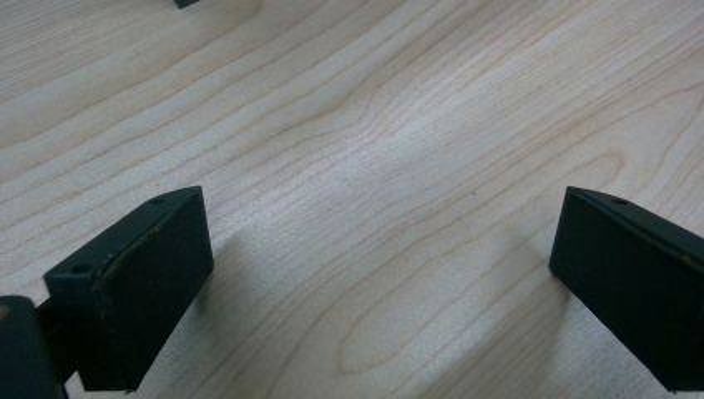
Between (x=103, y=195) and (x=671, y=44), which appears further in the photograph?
(x=671, y=44)

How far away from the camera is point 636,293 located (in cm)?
6.0

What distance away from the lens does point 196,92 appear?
0.350 ft

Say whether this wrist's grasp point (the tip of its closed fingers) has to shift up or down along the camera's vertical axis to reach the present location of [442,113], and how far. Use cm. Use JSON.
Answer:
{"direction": "up", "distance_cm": 3.2}

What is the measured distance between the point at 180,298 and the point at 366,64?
8.4 centimetres

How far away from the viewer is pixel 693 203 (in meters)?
0.093

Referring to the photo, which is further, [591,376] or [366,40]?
[366,40]

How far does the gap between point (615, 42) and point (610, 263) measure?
9.2 cm

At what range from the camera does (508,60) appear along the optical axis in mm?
114

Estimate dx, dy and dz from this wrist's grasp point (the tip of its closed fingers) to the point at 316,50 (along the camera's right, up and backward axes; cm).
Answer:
(-2.1, 5.5, -0.1)

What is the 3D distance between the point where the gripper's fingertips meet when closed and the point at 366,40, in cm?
5.9

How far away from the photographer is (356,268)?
85 mm

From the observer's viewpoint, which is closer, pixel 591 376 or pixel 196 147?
pixel 591 376

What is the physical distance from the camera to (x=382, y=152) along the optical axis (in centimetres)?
9.9

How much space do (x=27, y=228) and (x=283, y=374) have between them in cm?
7.3

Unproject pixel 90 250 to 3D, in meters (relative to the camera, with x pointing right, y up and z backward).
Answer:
(-0.040, -0.008, -0.055)

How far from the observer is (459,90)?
108mm

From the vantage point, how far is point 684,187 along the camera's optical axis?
0.313ft

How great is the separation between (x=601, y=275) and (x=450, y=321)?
31mm

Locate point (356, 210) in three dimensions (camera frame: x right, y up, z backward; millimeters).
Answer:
(1, -3, -91)

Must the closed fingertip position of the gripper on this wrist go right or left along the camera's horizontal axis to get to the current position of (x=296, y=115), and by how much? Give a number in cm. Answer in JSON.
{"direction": "left", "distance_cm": 2.6}

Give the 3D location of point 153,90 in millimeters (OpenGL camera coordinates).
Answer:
(-59, 33, -107)

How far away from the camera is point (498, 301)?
82mm

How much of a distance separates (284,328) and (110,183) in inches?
2.36

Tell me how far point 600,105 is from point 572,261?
60 millimetres
